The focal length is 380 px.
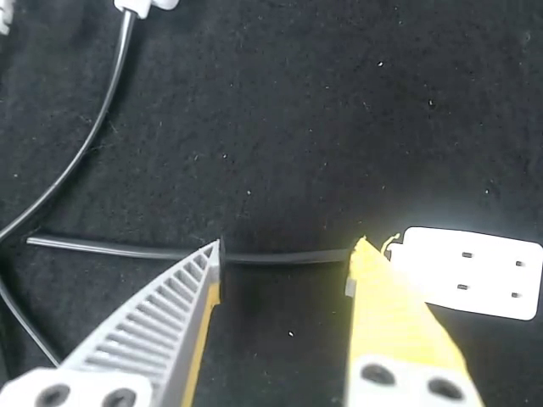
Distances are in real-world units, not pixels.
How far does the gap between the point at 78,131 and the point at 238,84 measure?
0.06 m

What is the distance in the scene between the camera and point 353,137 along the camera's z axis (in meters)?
0.16

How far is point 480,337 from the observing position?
163mm

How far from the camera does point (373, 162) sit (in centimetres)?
16.3

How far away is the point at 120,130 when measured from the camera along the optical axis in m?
0.14

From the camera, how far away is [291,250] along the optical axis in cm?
15.3

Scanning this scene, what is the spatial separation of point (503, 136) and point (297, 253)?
0.11 m

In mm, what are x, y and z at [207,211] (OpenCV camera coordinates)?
(-21, 5, 148)

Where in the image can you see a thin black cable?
(102,248)

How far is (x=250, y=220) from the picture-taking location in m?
0.15

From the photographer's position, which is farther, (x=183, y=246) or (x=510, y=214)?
(x=510, y=214)

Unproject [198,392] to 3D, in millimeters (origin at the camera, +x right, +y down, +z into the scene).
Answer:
(-23, 72, 143)

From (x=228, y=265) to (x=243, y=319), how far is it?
21mm

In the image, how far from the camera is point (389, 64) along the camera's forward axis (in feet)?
0.55

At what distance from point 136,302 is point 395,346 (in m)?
0.06

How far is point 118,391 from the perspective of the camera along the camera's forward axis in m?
0.07

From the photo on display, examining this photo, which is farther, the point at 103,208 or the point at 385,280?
the point at 103,208
